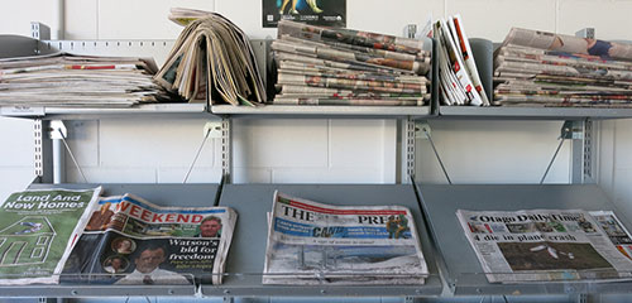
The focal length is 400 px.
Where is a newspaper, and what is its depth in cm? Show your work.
Position in the image: (152, 244)
Opposite edges: (72, 250), (231, 237)
Apparent span = √((231 - 72)² + (250 - 237)²) = 160 px
Real span ≈ 37.4 cm
Distance = focal length × real span / apparent span = 400 × 37.4 / 160 = 93.5 cm
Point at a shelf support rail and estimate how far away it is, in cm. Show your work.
Position in the image: (226, 150)
Opposite edges: (225, 118), (228, 183)
Apparent span = √((228 - 225)² + (183 - 118)²) = 65 px
Real span ≈ 20.0 cm
Distance = focal length × real span / apparent span = 400 × 20.0 / 65 = 123.1 cm
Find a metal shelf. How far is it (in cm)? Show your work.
Position in the image: (333, 195)
Opposite edges: (234, 237), (426, 237)
Apparent span = 426 - 234 = 192 px
Real span ≈ 50.6 cm
Distance = focal length × real span / apparent span = 400 × 50.6 / 192 = 105.4 cm
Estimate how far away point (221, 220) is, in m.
1.031
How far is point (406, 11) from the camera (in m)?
1.287
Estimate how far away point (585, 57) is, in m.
1.023
